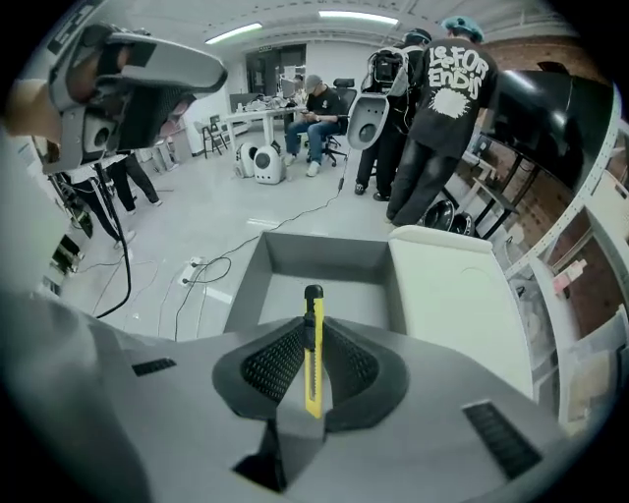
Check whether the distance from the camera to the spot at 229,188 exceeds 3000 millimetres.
No
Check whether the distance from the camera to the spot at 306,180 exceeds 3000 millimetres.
No
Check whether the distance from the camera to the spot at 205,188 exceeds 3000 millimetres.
No
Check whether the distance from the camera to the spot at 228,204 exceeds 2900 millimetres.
No
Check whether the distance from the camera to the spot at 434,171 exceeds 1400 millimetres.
No
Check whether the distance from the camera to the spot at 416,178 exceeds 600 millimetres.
Yes
